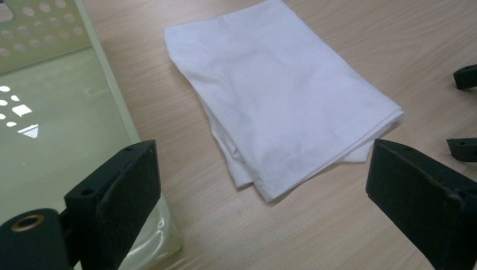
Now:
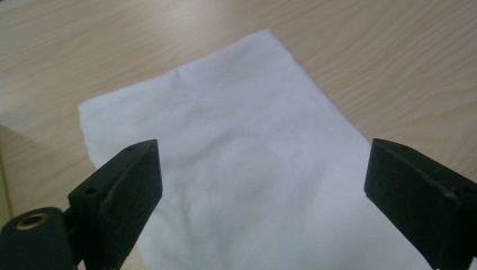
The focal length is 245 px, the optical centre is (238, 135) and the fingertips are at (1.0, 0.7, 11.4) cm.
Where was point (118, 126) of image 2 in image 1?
[188, 40]
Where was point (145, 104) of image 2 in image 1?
[204, 31]
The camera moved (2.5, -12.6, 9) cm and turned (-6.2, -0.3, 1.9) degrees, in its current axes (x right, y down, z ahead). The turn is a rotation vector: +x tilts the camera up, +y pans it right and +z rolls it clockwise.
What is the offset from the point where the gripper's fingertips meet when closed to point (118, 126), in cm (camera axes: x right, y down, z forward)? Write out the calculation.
Match in image 1: (188, 40)
Lens distortion: small
With the camera's turn undone = (188, 40) rotated by (6.2, 0.3, -1.9) degrees = (183, 10)
Shift in y = 10 - 126 = -116 px
Pixels from centre = 10 - 135 = -125 px
Depth = (focal length * move down - pixels from centre * move ahead) / shift = (245 * (-12.6) - (-125) * 9) / (-116) = (-3087 - (-1125)) / (-116) = -1962 / (-116) = 16.9 cm
Right of the camera = (x - centre x) * depth / focal length = (118 - 238) * 16.9 / 245 = -8.3 cm
Down from the camera = (y - centre y) * depth / focal length = (126 - 135) * 16.9 / 245 = -0.6 cm
From the fingertips = (right, down, depth) - fingertips = (-8.3, -0.6, 16.9) - (1.0, 0.7, 11.4) = (-9.3, -1.3, 5.5) cm
Between the fingers? no
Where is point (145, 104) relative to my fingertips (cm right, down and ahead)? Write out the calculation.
Match in image 1: (204, 31)
Lens distortion: small
With the camera's turn undone = (204, 31) rotated by (6.2, 0.3, -1.9) degrees = (199, -1)
Shift in y = -1 - 104 = -105 px
Pixels from centre = -1 - 135 = -136 px
Depth = (focal length * move down - pixels from centre * move ahead) / shift = (245 * (-12.6) - (-136) * 9) / (-105) = (-3087 - (-1224)) / (-105) = -1863 / (-105) = 17.7 cm
Right of the camera = (x - centre x) * depth / focal length = (145 - 238) * 17.7 / 245 = -6.7 cm
Down from the camera = (y - centre y) * depth / focal length = (104 - 135) * 17.7 / 245 = -2.2 cm
From the fingertips = (right, down, depth) - fingertips = (-6.7, -2.2, 17.7) - (1.0, 0.7, 11.4) = (-7.7, -2.9, 6.3) cm
Between the fingers? no
